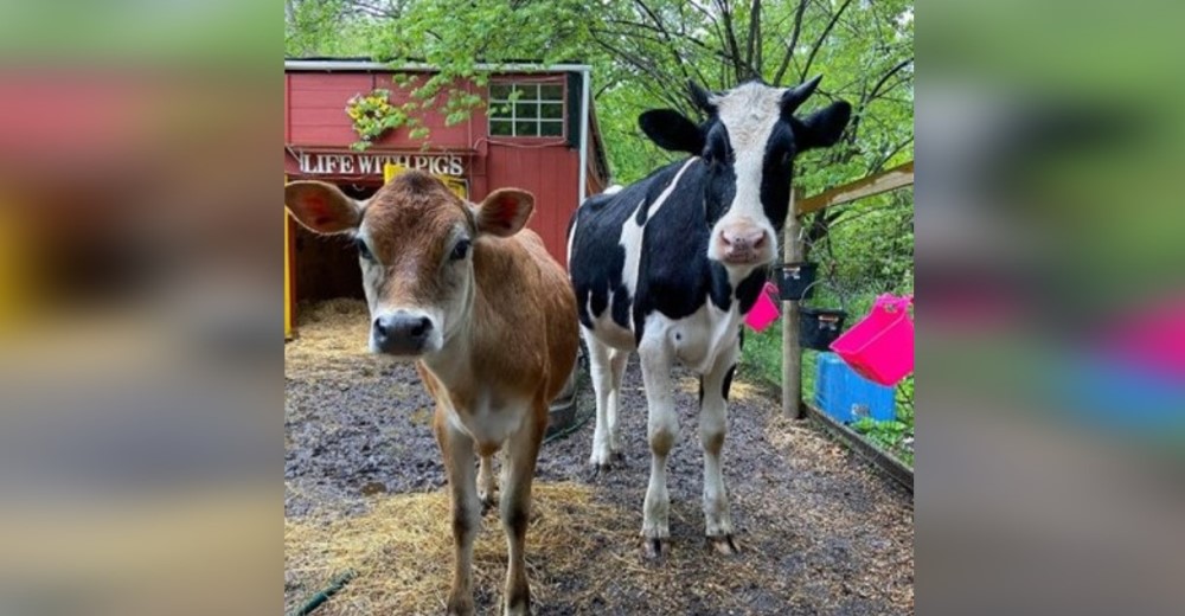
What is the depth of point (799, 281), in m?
5.055
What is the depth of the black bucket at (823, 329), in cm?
437.5
